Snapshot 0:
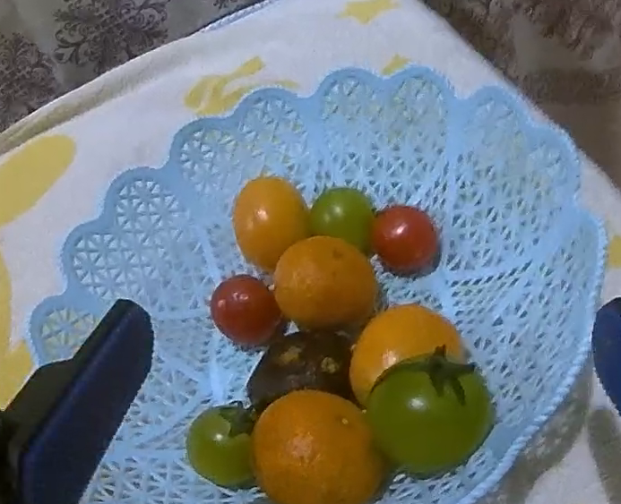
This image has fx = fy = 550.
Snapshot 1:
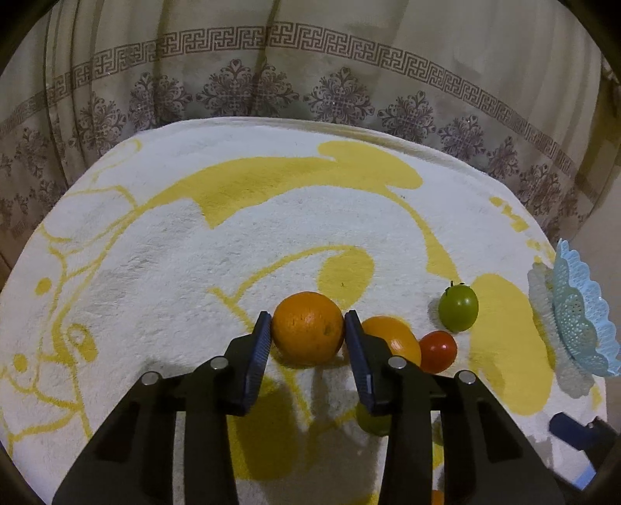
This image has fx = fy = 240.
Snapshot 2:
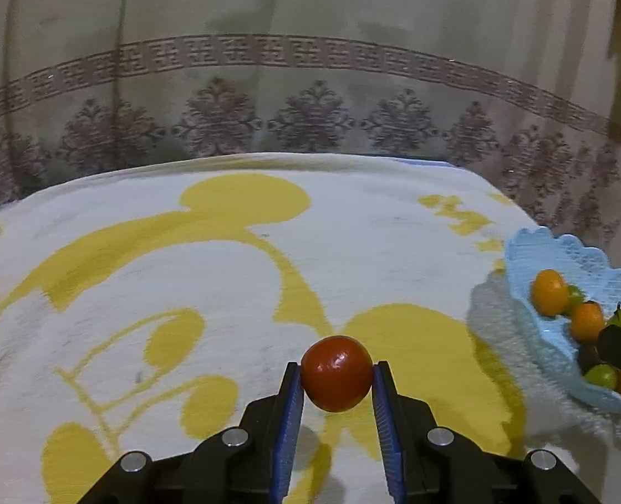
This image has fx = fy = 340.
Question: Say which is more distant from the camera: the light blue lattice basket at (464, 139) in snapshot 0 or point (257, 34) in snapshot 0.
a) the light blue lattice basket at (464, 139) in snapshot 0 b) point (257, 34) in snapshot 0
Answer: b

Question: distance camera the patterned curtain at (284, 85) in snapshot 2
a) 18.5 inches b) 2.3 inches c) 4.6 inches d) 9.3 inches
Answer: a

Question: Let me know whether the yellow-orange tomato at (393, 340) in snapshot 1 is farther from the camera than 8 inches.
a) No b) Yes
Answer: a

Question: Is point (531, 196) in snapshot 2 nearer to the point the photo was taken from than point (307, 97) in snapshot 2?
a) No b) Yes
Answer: a

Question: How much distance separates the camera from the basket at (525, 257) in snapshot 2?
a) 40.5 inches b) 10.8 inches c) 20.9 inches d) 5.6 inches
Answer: b

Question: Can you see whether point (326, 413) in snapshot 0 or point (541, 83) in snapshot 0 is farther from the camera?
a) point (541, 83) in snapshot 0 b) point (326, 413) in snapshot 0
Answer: a

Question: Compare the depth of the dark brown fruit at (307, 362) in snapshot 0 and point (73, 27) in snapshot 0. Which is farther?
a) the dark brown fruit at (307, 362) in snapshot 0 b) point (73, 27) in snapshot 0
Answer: b

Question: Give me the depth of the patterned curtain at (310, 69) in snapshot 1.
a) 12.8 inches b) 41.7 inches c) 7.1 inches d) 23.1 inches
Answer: a

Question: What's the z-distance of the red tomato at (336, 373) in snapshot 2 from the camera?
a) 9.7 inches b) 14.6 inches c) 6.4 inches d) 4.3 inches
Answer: d

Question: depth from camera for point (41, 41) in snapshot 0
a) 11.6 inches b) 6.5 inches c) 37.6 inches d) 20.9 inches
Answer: d

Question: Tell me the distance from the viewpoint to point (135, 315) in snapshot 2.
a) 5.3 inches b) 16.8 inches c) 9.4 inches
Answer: c

